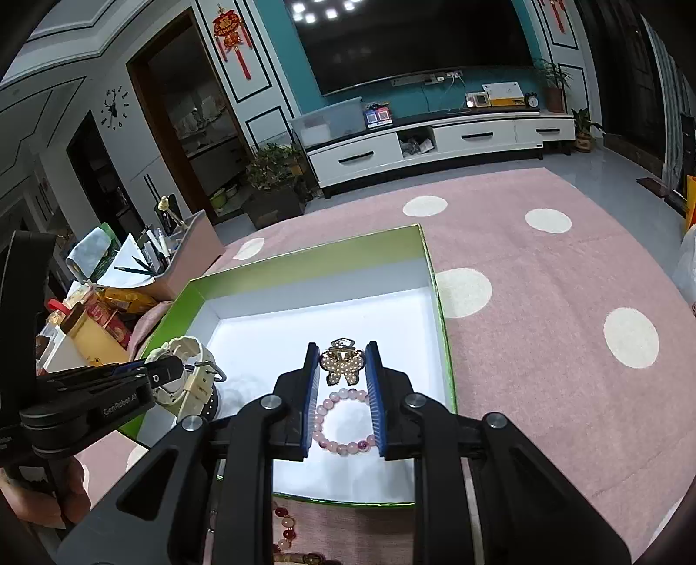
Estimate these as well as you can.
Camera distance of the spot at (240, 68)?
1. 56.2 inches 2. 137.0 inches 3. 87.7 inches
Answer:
1
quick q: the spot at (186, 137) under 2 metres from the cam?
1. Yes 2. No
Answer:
2
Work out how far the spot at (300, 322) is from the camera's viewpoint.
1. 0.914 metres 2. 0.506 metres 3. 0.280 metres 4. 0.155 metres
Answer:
3
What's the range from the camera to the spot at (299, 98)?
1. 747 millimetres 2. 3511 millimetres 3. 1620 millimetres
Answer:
3
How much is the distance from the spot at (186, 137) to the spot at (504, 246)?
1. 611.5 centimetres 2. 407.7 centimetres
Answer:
2
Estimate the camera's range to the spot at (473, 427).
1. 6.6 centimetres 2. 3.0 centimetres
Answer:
1
